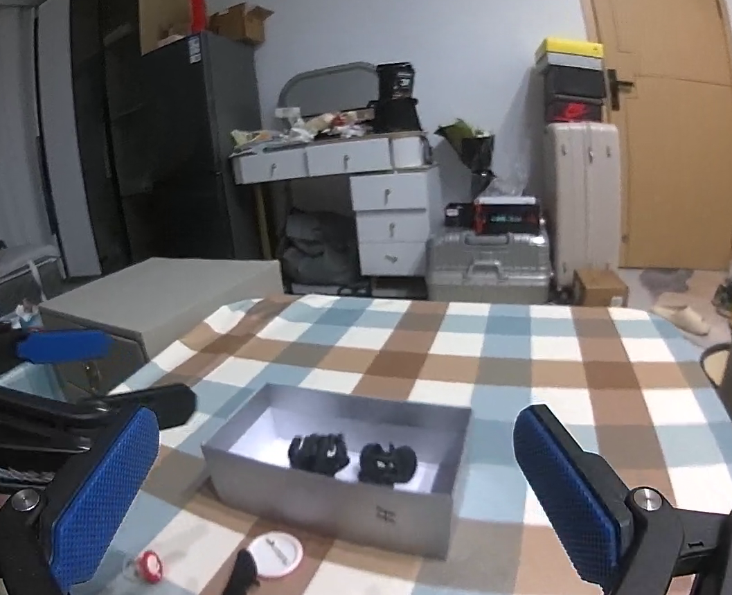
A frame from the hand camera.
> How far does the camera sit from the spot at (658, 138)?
That's 1700 mm.
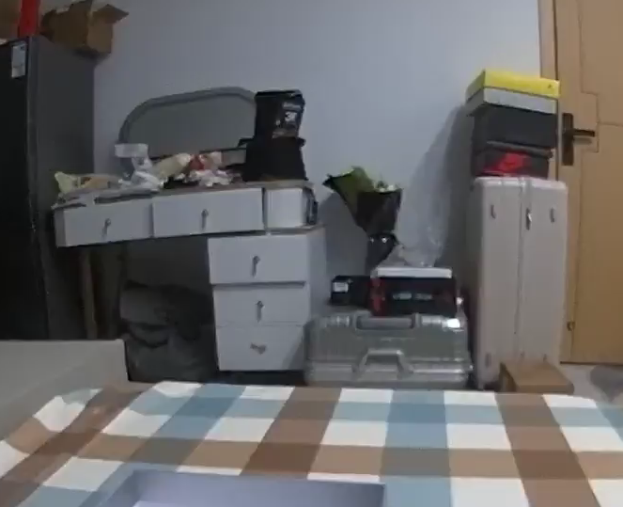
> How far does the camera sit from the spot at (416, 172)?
That's 2255 mm.
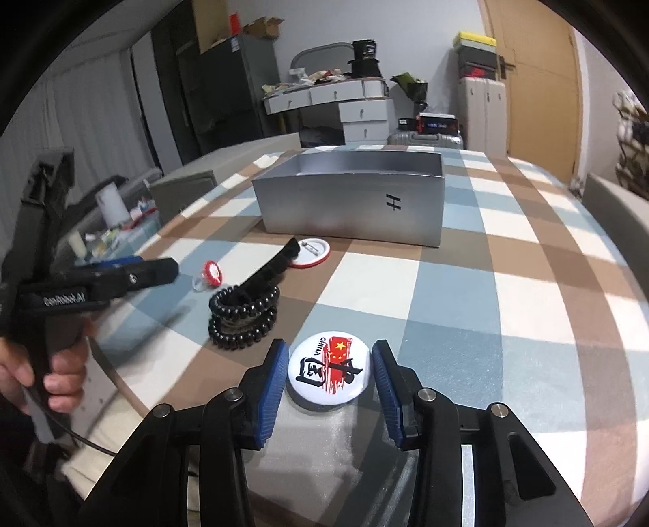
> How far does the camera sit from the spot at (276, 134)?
That's 1890 mm.
